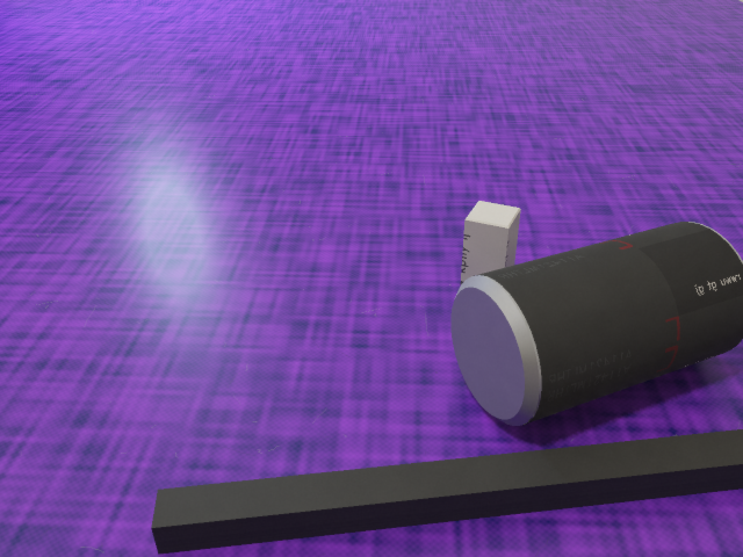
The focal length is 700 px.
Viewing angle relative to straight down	58°
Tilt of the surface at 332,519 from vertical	0°
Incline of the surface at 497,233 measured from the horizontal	90°
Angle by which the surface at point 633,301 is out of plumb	47°
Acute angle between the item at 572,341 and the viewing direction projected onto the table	66°
